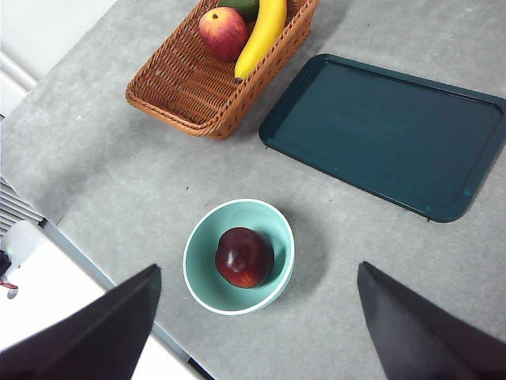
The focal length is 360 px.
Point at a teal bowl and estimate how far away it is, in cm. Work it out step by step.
Position in the image: (220, 297)
Edge pixels: (238, 199), (238, 313)
Size in the image = 313 − 199 = 114 px
Physical size ≈ 11.8 cm
Distance = focal length × physical size / size in the image = 360 × 11.8 / 114 = 37.3 cm
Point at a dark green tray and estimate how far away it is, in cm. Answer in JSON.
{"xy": [417, 142], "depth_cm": 40.3}
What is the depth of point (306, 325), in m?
0.358
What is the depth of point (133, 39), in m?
0.689
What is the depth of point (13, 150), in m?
0.648
